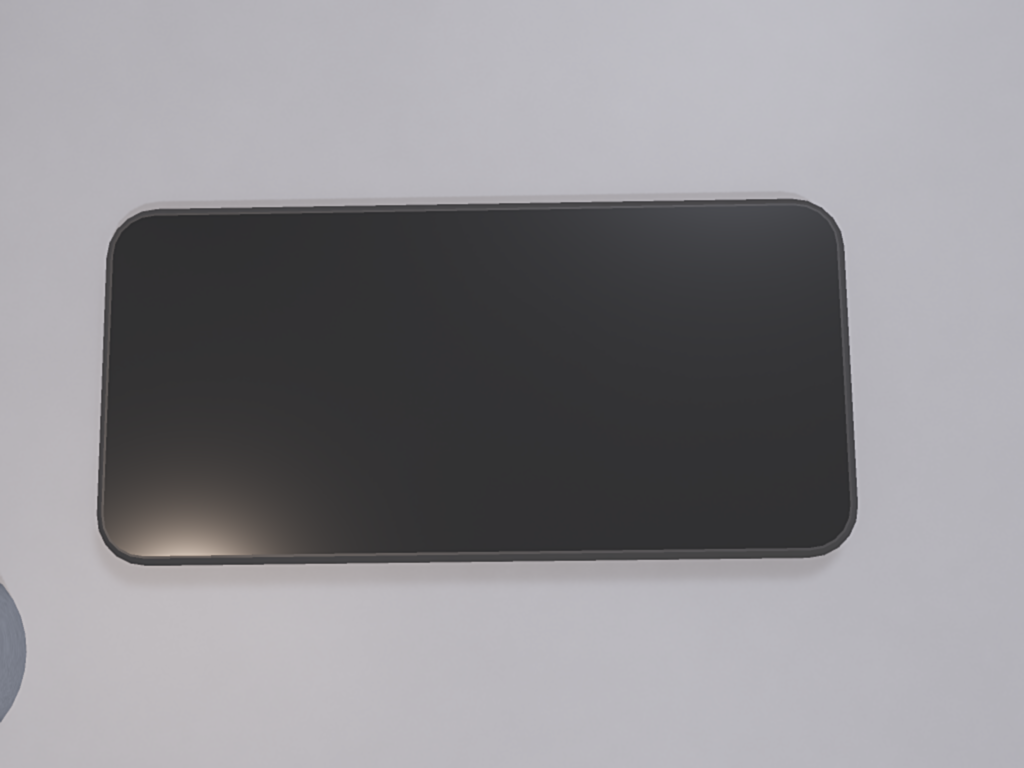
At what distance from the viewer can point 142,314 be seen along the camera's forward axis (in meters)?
0.26

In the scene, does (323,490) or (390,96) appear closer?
(323,490)

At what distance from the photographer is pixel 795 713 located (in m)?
0.25

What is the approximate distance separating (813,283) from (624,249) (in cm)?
4.0

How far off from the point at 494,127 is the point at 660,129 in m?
0.04

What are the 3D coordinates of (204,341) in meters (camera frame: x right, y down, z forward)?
(-0.064, -0.009, 0.257)

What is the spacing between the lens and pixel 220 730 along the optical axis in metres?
0.25

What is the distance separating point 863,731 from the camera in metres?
0.25

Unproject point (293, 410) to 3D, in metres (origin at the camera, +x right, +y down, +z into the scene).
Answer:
(-0.045, 0.005, 0.255)

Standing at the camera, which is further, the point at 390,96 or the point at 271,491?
the point at 390,96

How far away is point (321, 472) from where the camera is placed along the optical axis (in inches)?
9.95

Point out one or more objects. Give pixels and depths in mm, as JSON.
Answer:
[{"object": "phone", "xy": [476, 384], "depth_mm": 255}]

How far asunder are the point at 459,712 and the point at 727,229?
11.4cm

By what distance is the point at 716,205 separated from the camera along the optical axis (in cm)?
26.0

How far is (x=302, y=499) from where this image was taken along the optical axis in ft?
0.83

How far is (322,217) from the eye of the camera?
261 millimetres

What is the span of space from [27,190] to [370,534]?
4.27 inches
